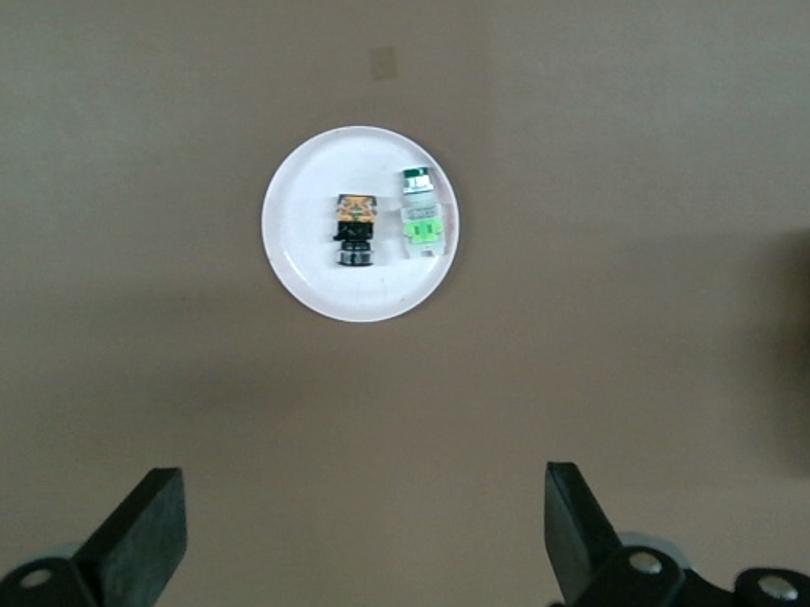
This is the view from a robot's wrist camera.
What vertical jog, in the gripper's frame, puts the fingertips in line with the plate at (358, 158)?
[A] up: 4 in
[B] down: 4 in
A
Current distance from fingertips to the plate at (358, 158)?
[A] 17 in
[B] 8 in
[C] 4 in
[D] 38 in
A
